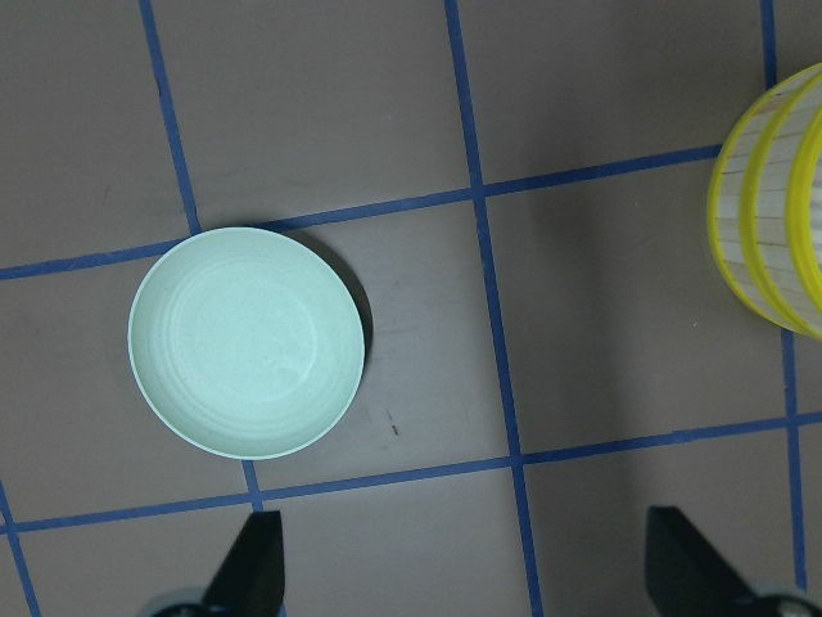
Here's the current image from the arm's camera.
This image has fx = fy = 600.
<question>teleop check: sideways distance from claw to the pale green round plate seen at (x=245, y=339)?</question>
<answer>That's 6.4in left.</answer>
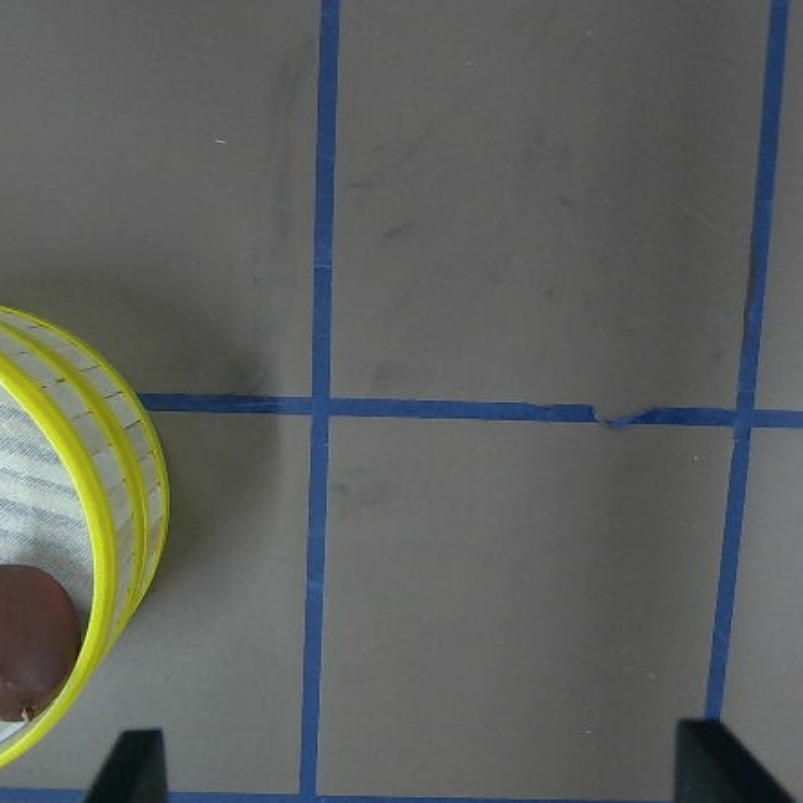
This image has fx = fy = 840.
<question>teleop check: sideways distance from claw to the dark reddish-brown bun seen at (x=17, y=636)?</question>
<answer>That's 6.1in left.</answer>
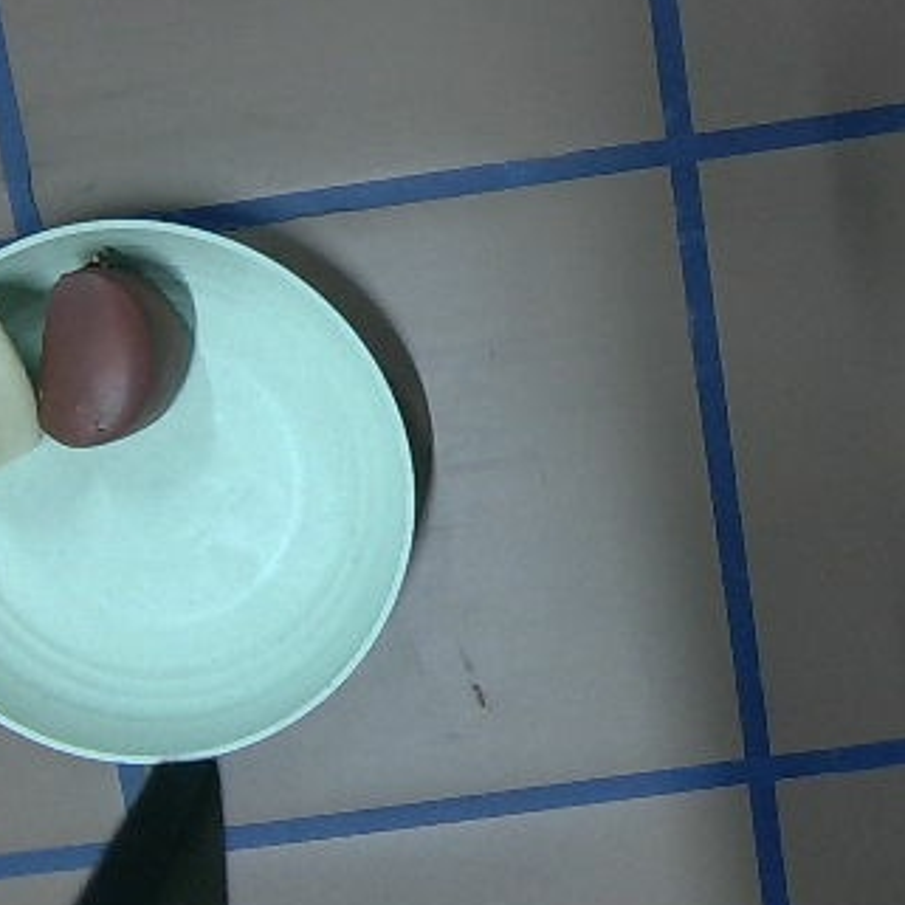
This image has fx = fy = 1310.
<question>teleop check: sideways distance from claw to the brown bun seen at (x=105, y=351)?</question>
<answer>That's 6.1in left.</answer>
